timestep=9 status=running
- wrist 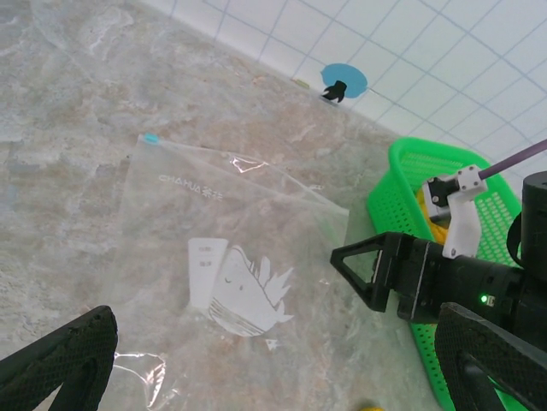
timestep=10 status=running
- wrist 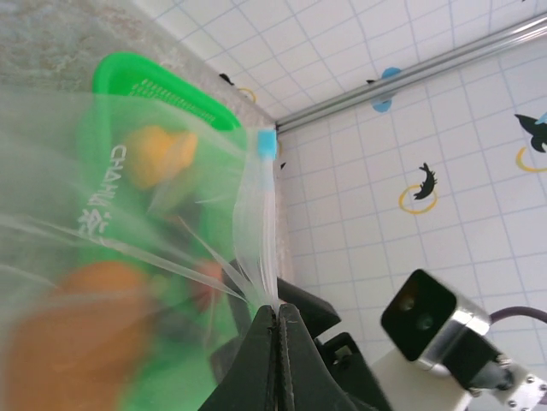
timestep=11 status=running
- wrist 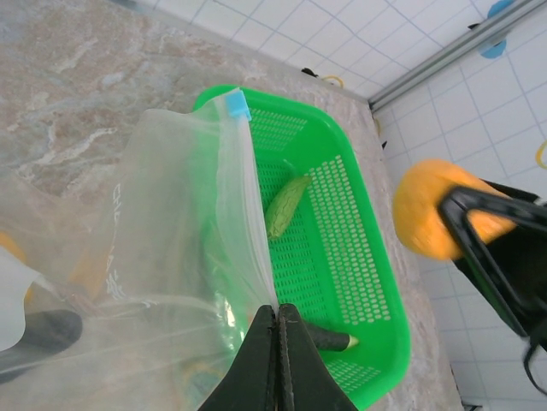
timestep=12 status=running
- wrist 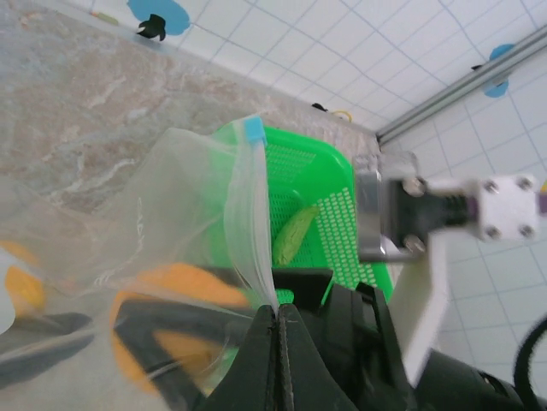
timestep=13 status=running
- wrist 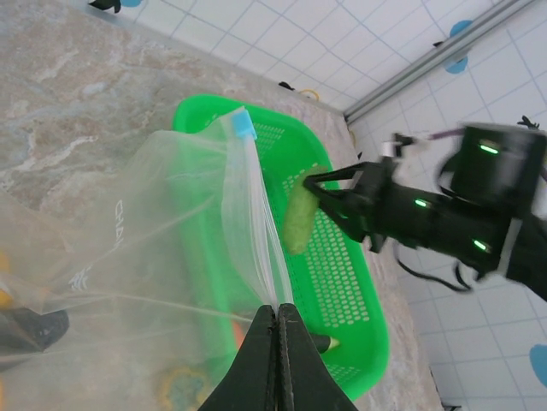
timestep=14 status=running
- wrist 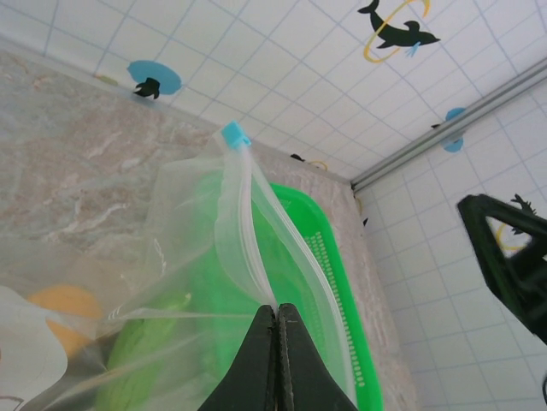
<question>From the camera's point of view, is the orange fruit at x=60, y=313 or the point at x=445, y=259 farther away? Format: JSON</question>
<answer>{"value": "point at x=445, y=259"}</answer>
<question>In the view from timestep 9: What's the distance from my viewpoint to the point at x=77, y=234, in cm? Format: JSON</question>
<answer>{"value_cm": 29.7}</answer>
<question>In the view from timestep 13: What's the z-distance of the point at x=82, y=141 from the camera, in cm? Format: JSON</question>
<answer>{"value_cm": 37.5}</answer>
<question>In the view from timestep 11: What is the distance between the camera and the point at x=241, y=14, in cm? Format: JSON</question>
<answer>{"value_cm": 55.5}</answer>
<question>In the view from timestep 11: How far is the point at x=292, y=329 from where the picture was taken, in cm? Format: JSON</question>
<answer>{"value_cm": 7.6}</answer>
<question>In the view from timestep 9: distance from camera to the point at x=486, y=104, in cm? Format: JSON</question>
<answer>{"value_cm": 61.7}</answer>
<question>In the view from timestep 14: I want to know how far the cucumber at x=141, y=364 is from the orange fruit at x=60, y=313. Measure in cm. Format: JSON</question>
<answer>{"value_cm": 9.4}</answer>
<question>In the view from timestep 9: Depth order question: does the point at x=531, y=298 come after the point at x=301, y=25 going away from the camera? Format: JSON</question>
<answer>{"value": false}</answer>
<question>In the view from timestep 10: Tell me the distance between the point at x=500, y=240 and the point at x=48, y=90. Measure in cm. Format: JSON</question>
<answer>{"value_cm": 78.2}</answer>
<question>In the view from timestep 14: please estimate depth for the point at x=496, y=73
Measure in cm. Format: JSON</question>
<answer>{"value_cm": 70.1}</answer>
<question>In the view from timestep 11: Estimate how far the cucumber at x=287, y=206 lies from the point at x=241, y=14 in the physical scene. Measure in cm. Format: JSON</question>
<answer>{"value_cm": 34.0}</answer>
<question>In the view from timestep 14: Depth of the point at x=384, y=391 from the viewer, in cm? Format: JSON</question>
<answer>{"value_cm": 63.3}</answer>
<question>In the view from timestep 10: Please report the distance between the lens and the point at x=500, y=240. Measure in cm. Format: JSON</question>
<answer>{"value_cm": 65.6}</answer>
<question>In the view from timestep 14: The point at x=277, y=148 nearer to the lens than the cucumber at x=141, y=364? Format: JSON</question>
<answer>{"value": false}</answer>
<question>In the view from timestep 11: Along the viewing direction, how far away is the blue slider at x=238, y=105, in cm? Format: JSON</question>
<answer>{"value_cm": 15.3}</answer>
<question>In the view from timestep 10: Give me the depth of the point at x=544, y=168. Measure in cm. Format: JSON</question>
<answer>{"value_cm": 64.3}</answer>
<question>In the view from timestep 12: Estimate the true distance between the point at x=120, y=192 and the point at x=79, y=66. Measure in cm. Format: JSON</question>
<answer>{"value_cm": 17.2}</answer>
